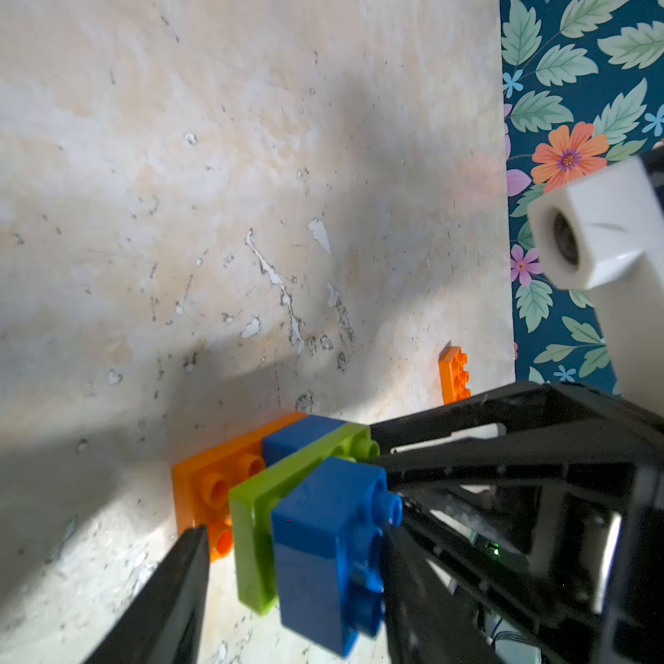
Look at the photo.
(1) A robot must reject the incorrect claim about distance to the camera. Which does it reject: the block at (205,476) is nearer or the orange brick at (452,361) is nearer?
Solution: The orange brick is nearer
(2) If this photo were printed on thin paper and held up to a light, would the orange brick at (452,361) look to the right or left of the block at (205,476) when seen from the back?
Solution: Left
(3) To push the block at (205,476) toward the orange brick at (452,361), which side of the block at (205,476) does my hand go on, right or left, from the camera's view?
Solution: Left
(4) With a dark bar growing down from the image's top, would the block at (205,476) stay uncovered longer than the orange brick at (452,361)?
Solution: Yes
